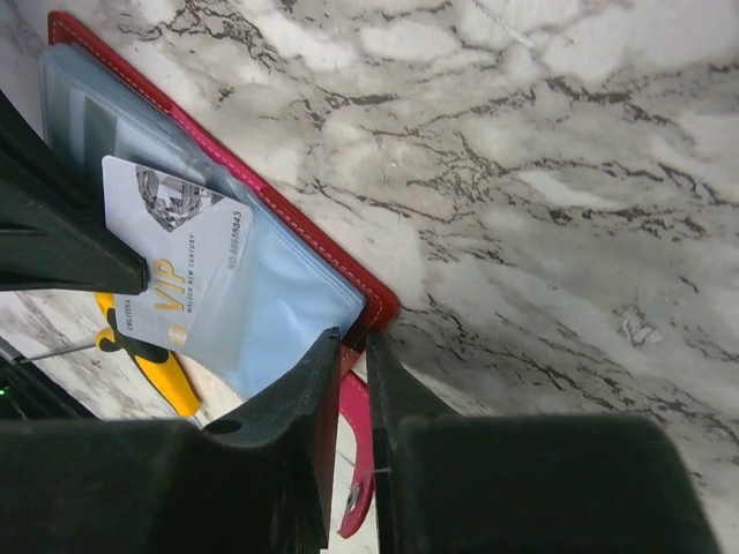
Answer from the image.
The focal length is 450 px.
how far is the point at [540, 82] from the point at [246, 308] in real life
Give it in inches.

4.8 in

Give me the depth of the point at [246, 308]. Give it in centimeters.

16.9 cm

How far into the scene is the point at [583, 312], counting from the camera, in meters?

0.111 m

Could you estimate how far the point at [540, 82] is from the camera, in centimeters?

9.3 cm

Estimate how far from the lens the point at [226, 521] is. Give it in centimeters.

4.8 cm

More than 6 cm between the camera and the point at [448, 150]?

yep

